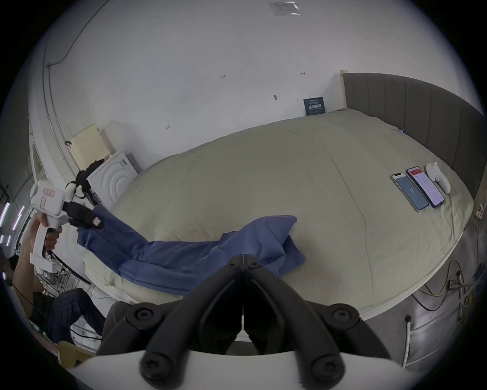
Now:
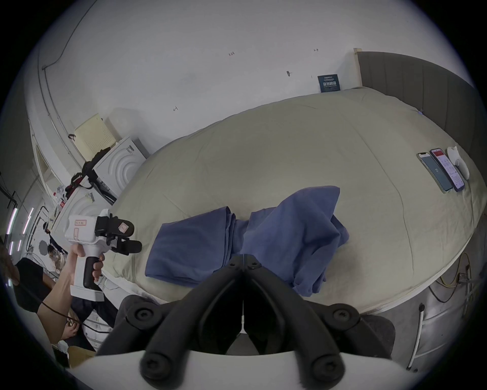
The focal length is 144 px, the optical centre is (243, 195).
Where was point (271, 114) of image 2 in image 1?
[255, 139]
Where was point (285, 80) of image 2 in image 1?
[272, 103]
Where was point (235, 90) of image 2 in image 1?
[224, 113]
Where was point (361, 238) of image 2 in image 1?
[317, 260]
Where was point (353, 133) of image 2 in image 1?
[327, 159]
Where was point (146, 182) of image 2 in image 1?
[136, 199]
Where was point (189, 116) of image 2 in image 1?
[181, 136]
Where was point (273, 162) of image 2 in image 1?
[248, 189]
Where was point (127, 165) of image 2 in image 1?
[119, 178]
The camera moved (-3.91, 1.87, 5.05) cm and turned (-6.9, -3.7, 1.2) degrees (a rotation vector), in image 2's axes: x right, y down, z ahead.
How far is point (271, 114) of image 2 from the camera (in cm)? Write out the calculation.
Same point in image 1: (255, 139)
Lens distortion: too large to triangulate
Depth by eye ≈ 67.4 cm
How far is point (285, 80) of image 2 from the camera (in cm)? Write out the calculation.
Same point in image 1: (272, 103)
Lens distortion: too large to triangulate
Depth by eye ≈ 82.7 cm
